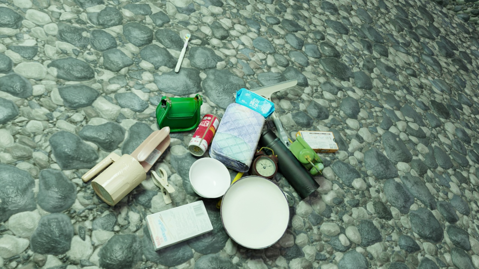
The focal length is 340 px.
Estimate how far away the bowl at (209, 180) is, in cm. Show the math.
Edge pixels: (188, 177), (230, 177)
Actual size across the view ≈ 11.6 cm
Apparent size = 230 - 188 = 42 px
Depth = focal length * actual size / apparent size = 340 * 11.6 / 42 = 93.9 cm
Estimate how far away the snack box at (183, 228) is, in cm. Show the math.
Edge pixels: (149, 233), (208, 214)
Actual size across the view ≈ 15.7 cm
Apparent size = sqrt((208 - 149)^2 + (233 - 214)^2) = 62 px
Depth = focal length * actual size / apparent size = 340 * 15.7 / 62 = 86.1 cm
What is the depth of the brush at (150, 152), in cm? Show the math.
Edge pixels: (137, 160), (169, 128)
Actual size across the view ≈ 12.4 cm
Apparent size = sqrt((169 - 137)^2 + (160 - 128)^2) = 45 px
Depth = focal length * actual size / apparent size = 340 * 12.4 / 45 = 93.7 cm
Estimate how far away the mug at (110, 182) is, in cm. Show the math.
Edge pixels: (96, 194), (136, 159)
Actual size across the view ≈ 13.2 cm
Apparent size = sqrt((136 - 96)^2 + (194 - 159)^2) = 53 px
Depth = focal length * actual size / apparent size = 340 * 13.2 / 53 = 84.7 cm
